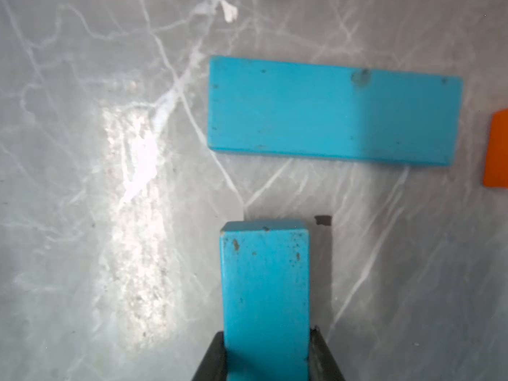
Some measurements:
> what length is the loose teal block @ 334,110
(A) 12.6 inches (B) 8.2 inches (C) 3.5 inches (D) 5.3 inches
C
> What's the distance from my viewpoint to the held teal block @ 265,280?
(A) 1.9 inches (B) 3.1 inches
B
